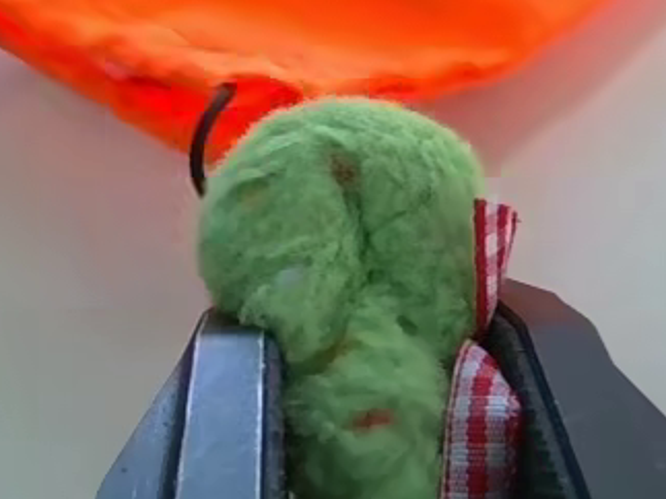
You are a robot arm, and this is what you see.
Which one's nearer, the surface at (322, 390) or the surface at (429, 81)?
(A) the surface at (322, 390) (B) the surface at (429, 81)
A
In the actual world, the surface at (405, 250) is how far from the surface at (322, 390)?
0.6 in
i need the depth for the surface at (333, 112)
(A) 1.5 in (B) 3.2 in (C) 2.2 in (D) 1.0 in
B
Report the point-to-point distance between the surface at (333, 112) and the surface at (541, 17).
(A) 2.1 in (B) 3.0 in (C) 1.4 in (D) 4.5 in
D
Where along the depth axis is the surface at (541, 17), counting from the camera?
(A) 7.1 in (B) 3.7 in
A
